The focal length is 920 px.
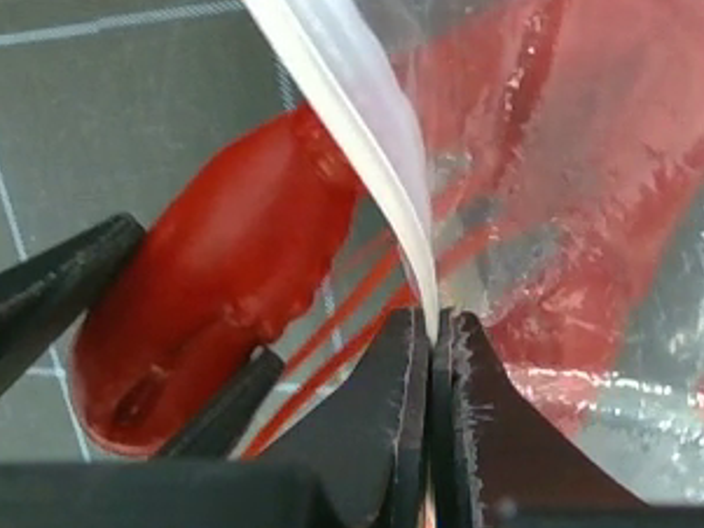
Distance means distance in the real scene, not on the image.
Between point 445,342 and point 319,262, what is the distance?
5.9 cm

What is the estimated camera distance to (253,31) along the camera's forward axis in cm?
23.0

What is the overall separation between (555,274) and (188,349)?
0.267 feet

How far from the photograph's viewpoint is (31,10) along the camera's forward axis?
0.26m

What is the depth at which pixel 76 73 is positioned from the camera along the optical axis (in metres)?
0.26

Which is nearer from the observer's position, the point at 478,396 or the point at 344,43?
the point at 478,396

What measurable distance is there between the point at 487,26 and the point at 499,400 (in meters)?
0.11

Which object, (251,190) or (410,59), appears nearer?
(251,190)

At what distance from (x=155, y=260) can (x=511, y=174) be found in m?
0.08

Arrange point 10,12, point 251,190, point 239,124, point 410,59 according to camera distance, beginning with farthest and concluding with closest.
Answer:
point 10,12, point 239,124, point 410,59, point 251,190

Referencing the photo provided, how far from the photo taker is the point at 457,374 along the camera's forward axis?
0.364 feet

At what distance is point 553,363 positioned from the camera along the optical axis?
0.21 metres

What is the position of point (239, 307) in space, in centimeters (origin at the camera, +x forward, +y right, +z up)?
(17.7, -2.1, -0.8)

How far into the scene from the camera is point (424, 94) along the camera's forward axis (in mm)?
195

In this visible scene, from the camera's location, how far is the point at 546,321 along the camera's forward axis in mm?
206

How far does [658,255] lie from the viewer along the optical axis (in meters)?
0.19

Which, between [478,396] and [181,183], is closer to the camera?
[478,396]

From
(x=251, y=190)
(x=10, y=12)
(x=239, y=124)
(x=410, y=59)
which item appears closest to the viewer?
(x=251, y=190)

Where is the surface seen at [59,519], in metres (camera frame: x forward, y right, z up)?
(0.035, -0.011, -0.009)

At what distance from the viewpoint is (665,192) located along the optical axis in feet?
0.62

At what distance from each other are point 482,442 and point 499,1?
0.12m

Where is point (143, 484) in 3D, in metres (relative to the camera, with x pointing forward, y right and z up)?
(0.036, -0.008, -0.008)

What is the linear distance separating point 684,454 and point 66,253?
0.455 feet
